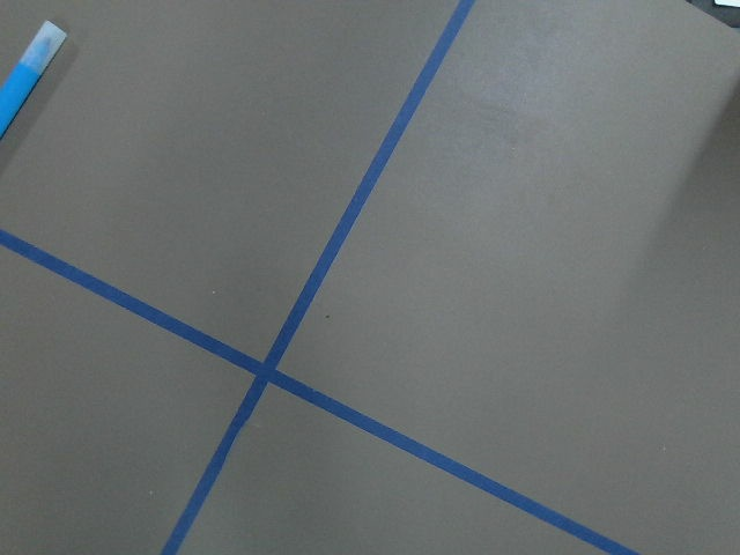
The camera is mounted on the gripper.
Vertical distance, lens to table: 395 mm
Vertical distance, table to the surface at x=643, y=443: 0 mm
